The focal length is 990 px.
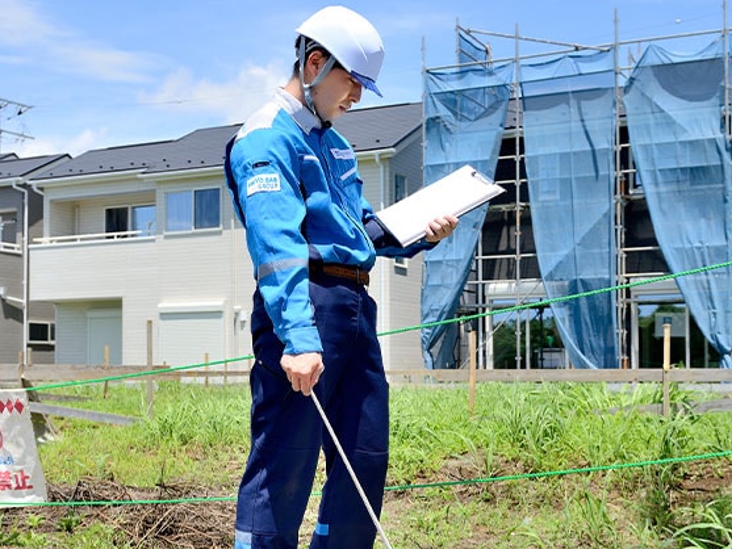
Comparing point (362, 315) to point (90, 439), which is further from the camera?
point (90, 439)

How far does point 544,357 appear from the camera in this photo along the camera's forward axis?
22.7 m

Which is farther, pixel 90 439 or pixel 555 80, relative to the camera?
pixel 555 80

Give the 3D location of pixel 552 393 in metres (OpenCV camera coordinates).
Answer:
(1.57, 1.00, 8.30)

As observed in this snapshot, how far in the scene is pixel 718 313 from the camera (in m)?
19.4

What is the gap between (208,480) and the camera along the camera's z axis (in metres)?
6.93

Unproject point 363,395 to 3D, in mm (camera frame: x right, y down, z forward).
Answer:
(-9, 430, 3490)

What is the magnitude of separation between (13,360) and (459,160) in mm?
13309

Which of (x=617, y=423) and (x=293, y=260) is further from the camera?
(x=617, y=423)

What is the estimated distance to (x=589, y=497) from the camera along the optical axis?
4.75m

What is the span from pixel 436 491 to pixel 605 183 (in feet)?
51.7

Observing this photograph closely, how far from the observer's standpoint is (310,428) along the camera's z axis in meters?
3.32

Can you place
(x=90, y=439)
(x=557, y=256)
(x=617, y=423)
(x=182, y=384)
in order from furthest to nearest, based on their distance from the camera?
1. (x=557, y=256)
2. (x=182, y=384)
3. (x=90, y=439)
4. (x=617, y=423)

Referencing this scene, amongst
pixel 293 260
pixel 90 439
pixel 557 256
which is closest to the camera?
pixel 293 260

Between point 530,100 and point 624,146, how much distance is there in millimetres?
2363

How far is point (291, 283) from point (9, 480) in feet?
9.97

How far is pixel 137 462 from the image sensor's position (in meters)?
8.44

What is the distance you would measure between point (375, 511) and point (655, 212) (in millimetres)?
17614

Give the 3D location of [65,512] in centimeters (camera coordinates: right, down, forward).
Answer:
(-171, 136, 559)

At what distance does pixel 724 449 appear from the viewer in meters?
6.06

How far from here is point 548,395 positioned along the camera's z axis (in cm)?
802

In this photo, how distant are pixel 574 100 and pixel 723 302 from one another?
5300 mm

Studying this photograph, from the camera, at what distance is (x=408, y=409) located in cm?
846
